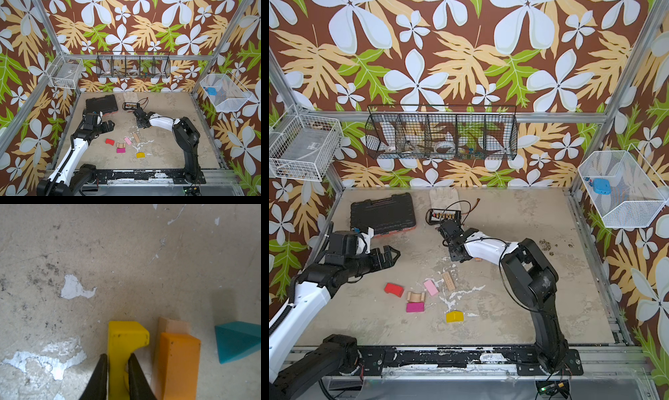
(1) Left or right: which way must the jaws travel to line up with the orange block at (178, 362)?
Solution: right
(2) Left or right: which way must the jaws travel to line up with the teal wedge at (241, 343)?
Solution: right
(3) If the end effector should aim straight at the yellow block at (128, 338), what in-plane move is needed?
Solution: 0.9 centimetres right / 2.3 centimetres up
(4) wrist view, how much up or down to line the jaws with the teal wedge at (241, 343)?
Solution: 0.2 centimetres up
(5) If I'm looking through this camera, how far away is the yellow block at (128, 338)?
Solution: about 8.5 centimetres
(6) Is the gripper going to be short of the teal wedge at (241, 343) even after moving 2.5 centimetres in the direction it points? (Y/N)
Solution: N
